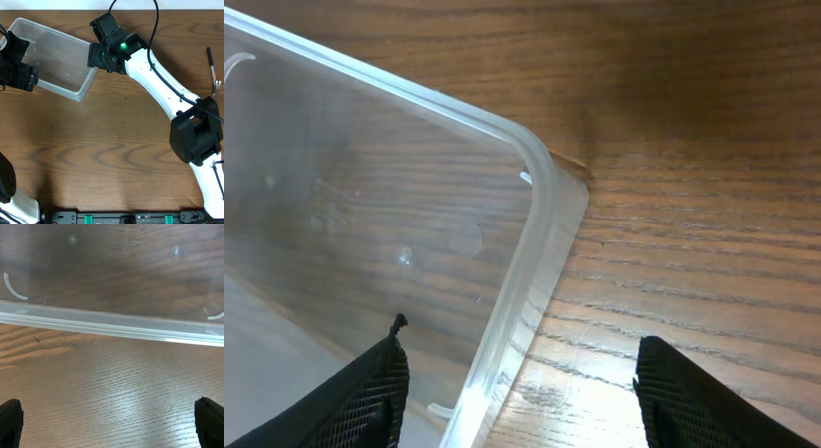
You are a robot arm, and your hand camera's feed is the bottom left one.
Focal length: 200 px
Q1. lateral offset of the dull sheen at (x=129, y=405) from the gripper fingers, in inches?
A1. 0.6 inches to the right, approximately.

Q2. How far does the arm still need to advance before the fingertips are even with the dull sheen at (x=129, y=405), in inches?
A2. Still 4.7 inches.

